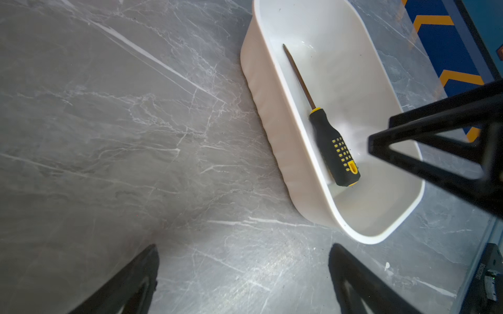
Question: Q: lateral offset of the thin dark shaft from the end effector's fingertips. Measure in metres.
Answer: Right: 0.06 m

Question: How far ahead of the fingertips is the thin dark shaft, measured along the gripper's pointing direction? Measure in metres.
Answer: 0.22 m

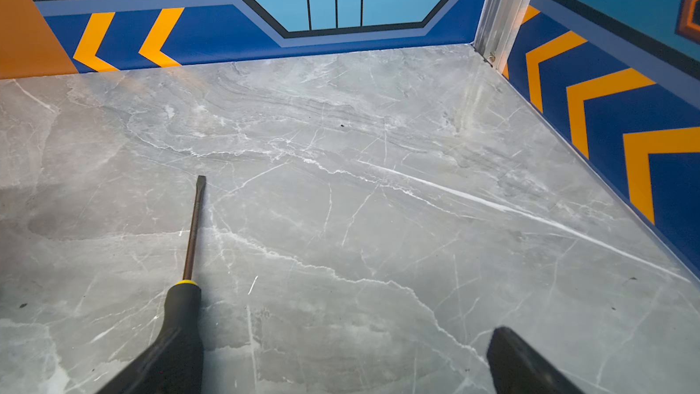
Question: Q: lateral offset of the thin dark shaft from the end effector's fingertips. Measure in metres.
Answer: Left: 0.12 m

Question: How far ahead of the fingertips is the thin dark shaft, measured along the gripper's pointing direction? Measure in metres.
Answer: 0.16 m

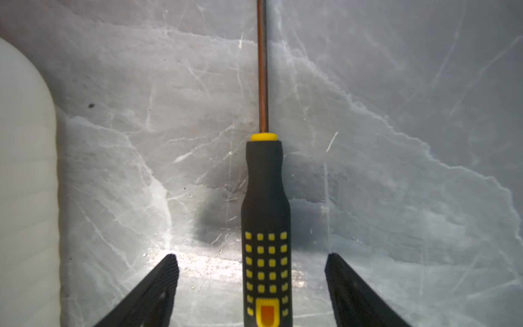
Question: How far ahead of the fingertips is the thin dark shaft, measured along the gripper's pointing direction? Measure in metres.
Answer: 0.06 m

